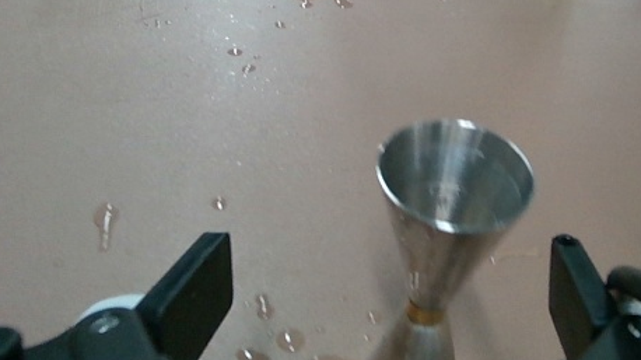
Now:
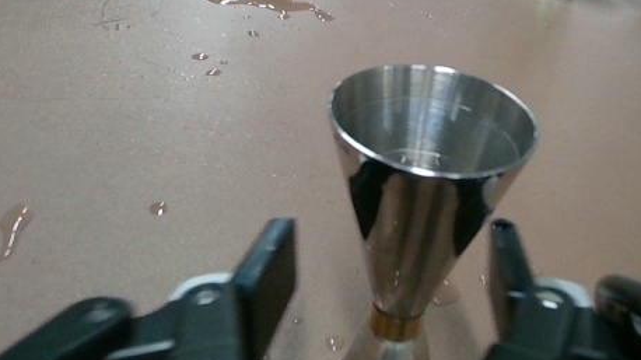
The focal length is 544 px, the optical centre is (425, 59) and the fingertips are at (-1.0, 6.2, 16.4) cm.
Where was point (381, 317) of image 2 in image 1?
[415, 309]
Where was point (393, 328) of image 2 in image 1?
[425, 316]
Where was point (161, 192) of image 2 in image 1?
[219, 188]
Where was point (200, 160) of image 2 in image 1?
[248, 157]
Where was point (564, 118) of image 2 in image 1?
[568, 104]
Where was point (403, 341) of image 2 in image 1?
[432, 325]
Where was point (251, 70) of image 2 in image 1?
[282, 65]
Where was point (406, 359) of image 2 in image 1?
[434, 338]
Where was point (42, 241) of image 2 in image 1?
[131, 235]
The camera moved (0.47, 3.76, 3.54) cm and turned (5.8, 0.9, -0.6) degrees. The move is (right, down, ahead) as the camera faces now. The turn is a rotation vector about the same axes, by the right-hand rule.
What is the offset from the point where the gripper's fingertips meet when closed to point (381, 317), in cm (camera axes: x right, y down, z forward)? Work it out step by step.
Match in image 1: (415, 309)
Lens distortion: small
Without the rotation = (415, 309) rotated by (-5.8, -0.9, 0.6) degrees = (403, 379)
Shift in y = 379 - 317 = 62 px
Pixels from centre = 379 - 59 = 320 px
Depth = (focal length × move down - pixels from centre × move ahead) / shift = (544 × 3.76 - 320 × 3.54) / 62 = (2045.44 - 1132.8) / 62 = 912.64 / 62 = 14.7 cm
Right of the camera = (x - centre x) × depth / focal length = (381 - 425) × 14.7 / 544 = -1.2 cm
Down from the camera = (y - centre y) × depth / focal length = (317 - 59) × 14.7 / 544 = 7.0 cm
From the fingertips = (right, down, depth) - fingertips = (-1.2, 7.0, 14.7) - (-1.0, 6.2, 16.4) = (-0.2, 0.8, -1.7) cm
If I closed now, would that point be between the fingertips? yes
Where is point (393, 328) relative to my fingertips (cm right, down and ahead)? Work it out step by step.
Match in image 1: (425, 316)
Lens distortion: small
Without the rotation = (425, 316) rotated by (-5.8, -0.9, 0.6) degrees = (413, 387)
Shift in y = 387 - 328 = 59 px
Pixels from centre = 387 - 59 = 328 px
Depth = (focal length × move down - pixels from centre × move ahead) / shift = (544 × 3.76 - 328 × 3.54) / 59 = (2045.44 - 1161.12) / 59 = 884.32 / 59 = 15.0 cm
Right of the camera = (x - centre x) × depth / focal length = (393 - 425) × 15.0 / 544 = -0.9 cm
Down from the camera = (y - centre y) × depth / focal length = (328 - 59) × 15.0 / 544 = 7.4 cm
From the fingertips = (right, down, depth) - fingertips = (-0.9, 7.4, 15.0) - (-1.0, 6.2, 16.4) = (0.1, 1.2, -1.4) cm
If I closed now, would that point be between the fingertips? maybe
